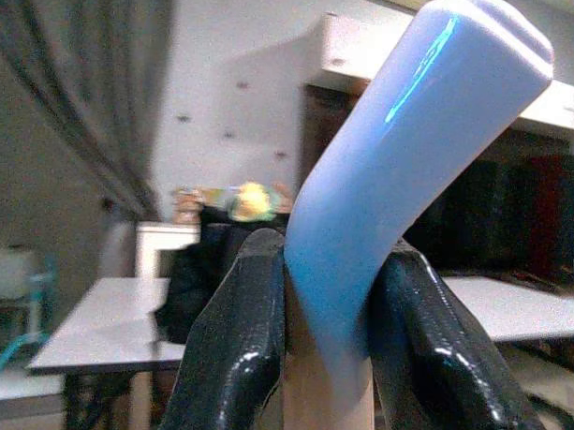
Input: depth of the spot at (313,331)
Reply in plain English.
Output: Along the camera's viewing axis, the spot at (313,331) is 3.0 in out.
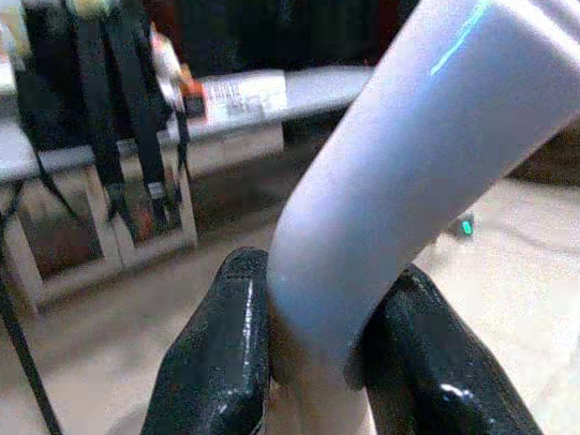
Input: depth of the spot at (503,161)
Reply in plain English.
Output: Along the camera's viewing axis, the spot at (503,161) is 2.5 in out.
